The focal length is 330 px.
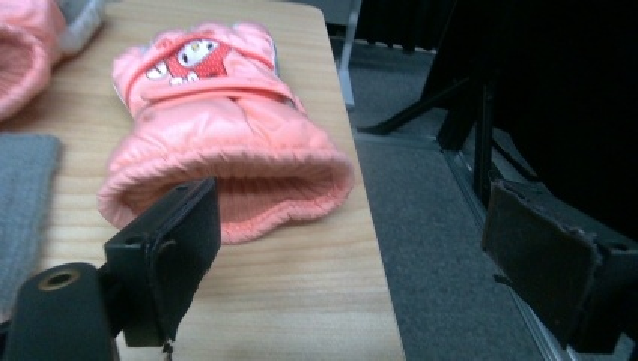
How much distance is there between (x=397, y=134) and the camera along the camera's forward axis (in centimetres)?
136.9

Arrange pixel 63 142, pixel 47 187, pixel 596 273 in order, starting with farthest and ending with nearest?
pixel 63 142, pixel 47 187, pixel 596 273

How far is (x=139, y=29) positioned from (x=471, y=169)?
4.061 ft

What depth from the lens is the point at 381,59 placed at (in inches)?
78.37

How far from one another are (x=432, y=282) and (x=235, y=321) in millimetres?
844

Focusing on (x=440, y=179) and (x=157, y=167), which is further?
(x=440, y=179)

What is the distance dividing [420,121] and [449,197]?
480mm

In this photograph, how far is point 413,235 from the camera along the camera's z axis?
977 mm

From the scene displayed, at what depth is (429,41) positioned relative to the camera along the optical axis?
218.9 centimetres

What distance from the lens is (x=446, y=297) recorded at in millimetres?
840

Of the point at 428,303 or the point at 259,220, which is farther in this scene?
the point at 428,303

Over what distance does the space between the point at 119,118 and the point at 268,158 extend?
13.6cm

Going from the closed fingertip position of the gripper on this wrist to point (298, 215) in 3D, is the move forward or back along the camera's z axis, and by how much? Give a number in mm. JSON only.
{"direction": "forward", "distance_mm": 38}

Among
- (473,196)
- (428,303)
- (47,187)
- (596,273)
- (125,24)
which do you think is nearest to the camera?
(596,273)

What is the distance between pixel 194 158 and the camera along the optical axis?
110mm

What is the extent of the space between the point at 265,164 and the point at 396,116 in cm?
123.4

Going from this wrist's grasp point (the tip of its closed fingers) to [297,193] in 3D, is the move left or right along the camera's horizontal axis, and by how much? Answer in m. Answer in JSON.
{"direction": "left", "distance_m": 0.018}

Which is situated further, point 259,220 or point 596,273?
point 259,220

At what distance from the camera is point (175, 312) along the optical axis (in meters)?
0.07

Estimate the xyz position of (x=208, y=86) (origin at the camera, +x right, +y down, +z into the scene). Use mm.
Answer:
(-49, -42, 146)

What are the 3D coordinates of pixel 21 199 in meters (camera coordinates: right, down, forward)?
(-0.125, 0.008, 0.137)

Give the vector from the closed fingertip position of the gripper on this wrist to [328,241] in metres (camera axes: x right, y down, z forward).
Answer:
(-0.004, 0.023, 0.043)

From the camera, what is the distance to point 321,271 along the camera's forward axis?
0.14 m

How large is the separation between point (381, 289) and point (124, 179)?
0.11 meters

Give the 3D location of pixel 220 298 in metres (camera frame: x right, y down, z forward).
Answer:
(-0.038, 0.046, 0.128)

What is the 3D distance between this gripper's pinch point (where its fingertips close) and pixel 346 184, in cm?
3.5

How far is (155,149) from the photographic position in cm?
11.4
